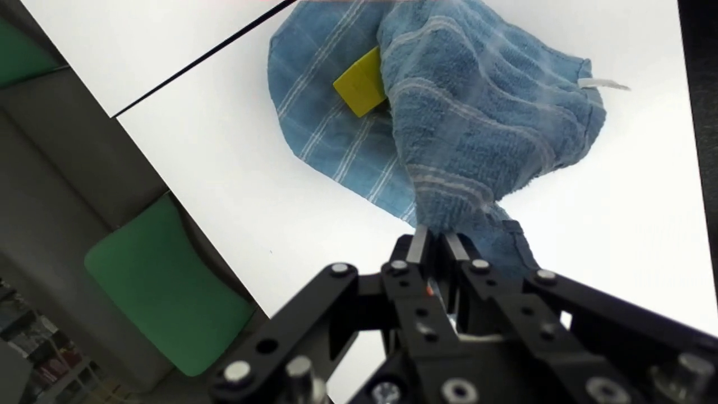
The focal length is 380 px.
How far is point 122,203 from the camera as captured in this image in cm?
133.0

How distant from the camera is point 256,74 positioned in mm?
519

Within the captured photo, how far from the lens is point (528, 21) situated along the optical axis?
0.387 m

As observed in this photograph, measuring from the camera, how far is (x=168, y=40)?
0.536 meters

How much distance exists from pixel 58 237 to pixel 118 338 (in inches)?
17.61

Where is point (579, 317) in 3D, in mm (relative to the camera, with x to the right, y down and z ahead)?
(63, 32, 107)

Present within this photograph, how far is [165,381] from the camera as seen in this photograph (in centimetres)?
156.3

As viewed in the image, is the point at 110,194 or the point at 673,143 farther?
the point at 110,194

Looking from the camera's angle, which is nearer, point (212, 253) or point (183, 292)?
point (183, 292)

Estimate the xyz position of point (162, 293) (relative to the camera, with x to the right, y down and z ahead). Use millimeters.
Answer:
(-533, 258, 1074)

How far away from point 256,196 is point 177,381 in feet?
3.771

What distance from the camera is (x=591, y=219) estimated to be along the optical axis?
48.1cm

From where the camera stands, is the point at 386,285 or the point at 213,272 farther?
the point at 213,272

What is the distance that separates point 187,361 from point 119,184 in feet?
2.041

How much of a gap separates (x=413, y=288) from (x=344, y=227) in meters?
0.510

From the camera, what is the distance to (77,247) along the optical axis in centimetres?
143.1

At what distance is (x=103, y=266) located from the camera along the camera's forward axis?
3.078ft
